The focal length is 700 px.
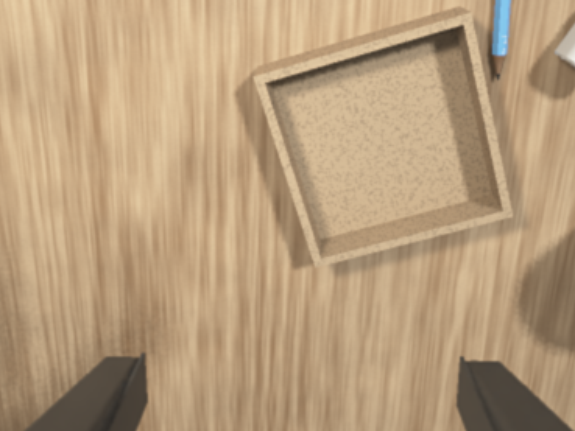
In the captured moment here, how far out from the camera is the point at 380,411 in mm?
470

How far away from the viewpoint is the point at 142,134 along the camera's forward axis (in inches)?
15.76

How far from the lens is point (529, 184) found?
1.325 ft

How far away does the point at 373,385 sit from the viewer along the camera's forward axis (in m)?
0.462

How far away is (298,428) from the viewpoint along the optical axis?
478 millimetres

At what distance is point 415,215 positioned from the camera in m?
0.409

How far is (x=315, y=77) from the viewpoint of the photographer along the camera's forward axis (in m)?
0.381

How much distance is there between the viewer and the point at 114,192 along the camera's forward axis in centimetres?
41.5

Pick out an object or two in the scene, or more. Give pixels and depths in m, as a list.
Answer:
- tray (387, 137): 0.393 m
